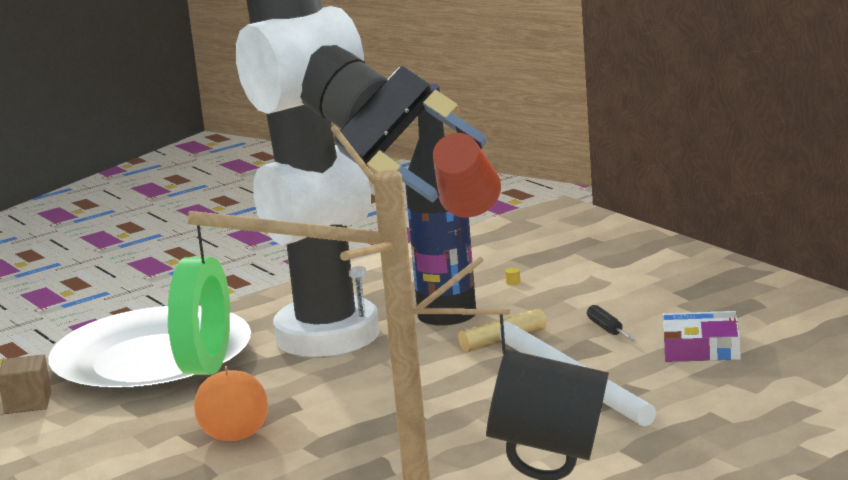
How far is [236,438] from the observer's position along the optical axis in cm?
196.4

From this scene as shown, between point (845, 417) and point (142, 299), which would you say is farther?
point (142, 299)

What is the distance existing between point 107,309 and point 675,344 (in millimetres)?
2790

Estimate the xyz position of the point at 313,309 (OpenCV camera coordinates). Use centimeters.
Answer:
(-13.6, 8.5, 218.9)

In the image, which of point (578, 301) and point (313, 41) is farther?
point (578, 301)

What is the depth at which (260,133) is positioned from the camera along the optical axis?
19.728ft

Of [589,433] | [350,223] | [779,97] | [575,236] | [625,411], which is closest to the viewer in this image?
[589,433]

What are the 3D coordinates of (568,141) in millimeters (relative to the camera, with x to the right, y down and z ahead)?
(426, -290, 5245)

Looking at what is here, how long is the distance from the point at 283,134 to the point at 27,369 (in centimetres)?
41.0

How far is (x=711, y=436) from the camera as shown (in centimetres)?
189.6

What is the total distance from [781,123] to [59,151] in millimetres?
3687

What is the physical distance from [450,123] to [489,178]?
3.11 inches

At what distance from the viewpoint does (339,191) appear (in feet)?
7.027

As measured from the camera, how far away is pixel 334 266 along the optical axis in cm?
217.5

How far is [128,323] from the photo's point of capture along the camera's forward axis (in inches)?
90.85

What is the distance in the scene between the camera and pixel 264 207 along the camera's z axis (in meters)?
2.172

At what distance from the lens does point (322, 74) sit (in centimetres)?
193.4
